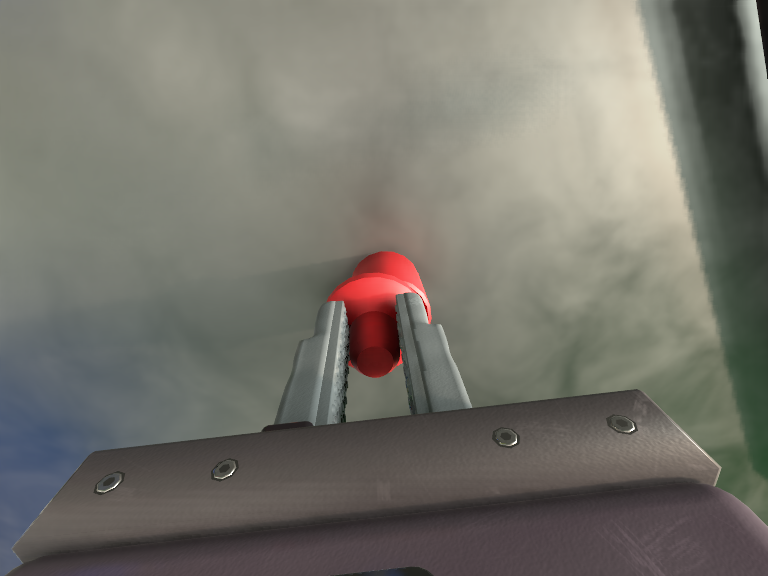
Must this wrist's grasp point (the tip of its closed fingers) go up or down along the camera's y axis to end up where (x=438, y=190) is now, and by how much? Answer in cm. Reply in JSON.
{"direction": "up", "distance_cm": 6.5}

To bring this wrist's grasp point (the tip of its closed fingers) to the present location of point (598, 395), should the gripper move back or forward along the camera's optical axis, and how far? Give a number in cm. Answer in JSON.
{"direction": "back", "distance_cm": 8.9}

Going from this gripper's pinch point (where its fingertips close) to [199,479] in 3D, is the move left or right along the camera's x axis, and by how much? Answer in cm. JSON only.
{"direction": "left", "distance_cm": 2.7}

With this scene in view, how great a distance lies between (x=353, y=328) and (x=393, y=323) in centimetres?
1.7

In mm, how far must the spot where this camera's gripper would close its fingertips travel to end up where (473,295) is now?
85

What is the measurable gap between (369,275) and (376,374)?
4.4 cm

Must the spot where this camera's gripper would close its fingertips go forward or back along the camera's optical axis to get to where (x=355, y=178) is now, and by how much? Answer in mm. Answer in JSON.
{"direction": "forward", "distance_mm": 35}

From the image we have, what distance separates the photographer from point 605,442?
0.06 meters

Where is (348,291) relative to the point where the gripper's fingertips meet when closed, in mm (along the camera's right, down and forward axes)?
(-10, -11, 0)

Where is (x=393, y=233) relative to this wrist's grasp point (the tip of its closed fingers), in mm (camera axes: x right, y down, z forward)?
(10, -43, 46)

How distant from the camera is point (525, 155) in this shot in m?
0.20

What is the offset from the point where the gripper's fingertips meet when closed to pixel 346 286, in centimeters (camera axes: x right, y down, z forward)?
(-1.1, -1.3, 0.1)

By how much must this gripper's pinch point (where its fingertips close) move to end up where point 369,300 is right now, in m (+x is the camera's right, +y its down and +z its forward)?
(-0.001, -0.007, -0.001)

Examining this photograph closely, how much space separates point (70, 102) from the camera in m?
0.18

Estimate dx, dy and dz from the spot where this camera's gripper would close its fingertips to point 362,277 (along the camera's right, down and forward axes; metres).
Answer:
(-0.004, -0.017, 0.002)

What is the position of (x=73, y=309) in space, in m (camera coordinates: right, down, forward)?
(-0.179, 0.012, 0.219)

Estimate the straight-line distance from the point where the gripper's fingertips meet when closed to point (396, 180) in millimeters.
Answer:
79

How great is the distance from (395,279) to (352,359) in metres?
0.04

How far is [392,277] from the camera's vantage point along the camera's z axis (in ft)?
0.55

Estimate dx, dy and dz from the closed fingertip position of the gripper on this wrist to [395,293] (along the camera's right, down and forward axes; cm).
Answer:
(1.0, -1.0, 0.0)
